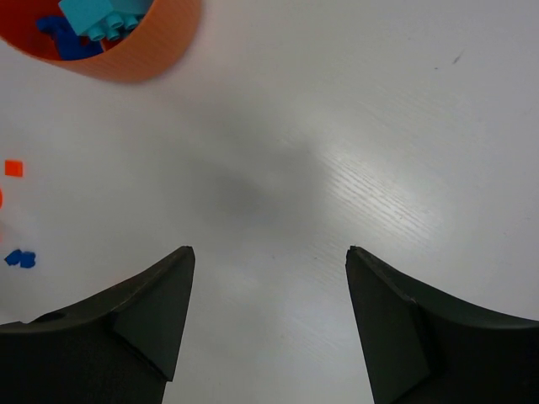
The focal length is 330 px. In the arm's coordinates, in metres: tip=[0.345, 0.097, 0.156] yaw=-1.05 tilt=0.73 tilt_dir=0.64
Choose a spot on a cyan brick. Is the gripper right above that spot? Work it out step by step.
Cyan brick: pixel (103, 15)
Where the gripper would land: (289, 205)
Error right in the image ~ -0.104 m
Error up in the image ~ 0.126 m
Image right, in the arm's axes = (cos(yaw), sin(yaw)) = (cos(-1.05), sin(-1.05)) = (0.498, -0.867)
Image up, in the arm's axes = (-sin(yaw), cos(yaw)) = (0.867, 0.498)
Move = error right * image right + error up * image up = -0.104 * (0.498, -0.867) + 0.126 * (0.867, 0.498) = (0.057, 0.153) m
New position = tip + move = (0.345, 0.097) + (0.057, 0.153) = (0.402, 0.250) m
Length of the move = sqrt(0.057**2 + 0.153**2) = 0.163 m
Lined up (within 0.02 m)? 0.163 >= 0.02, so no
